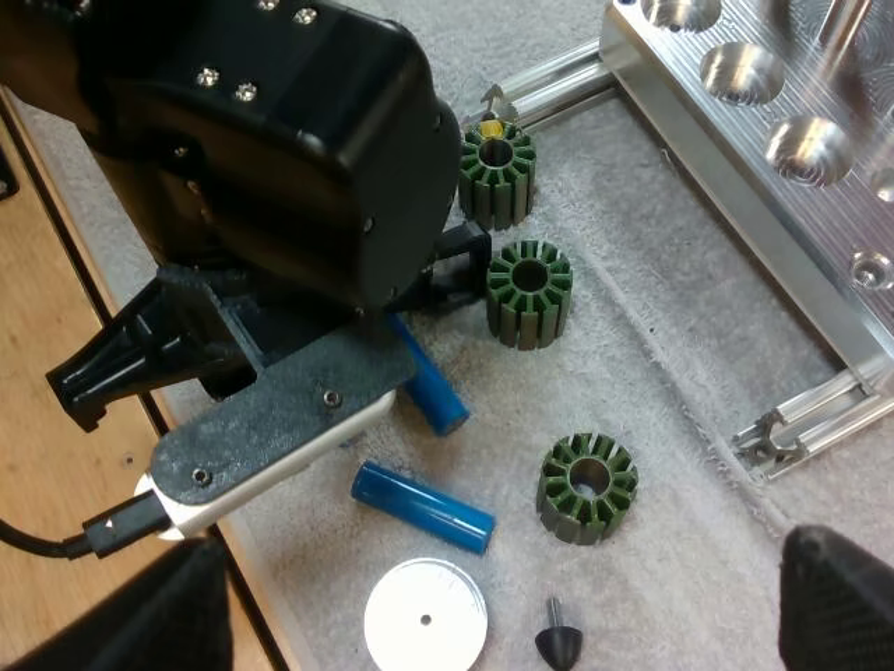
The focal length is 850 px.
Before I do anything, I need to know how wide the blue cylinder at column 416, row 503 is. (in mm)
17 millimeters
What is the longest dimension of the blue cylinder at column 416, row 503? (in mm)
64 millimeters
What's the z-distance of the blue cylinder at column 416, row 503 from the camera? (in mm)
368 millimeters
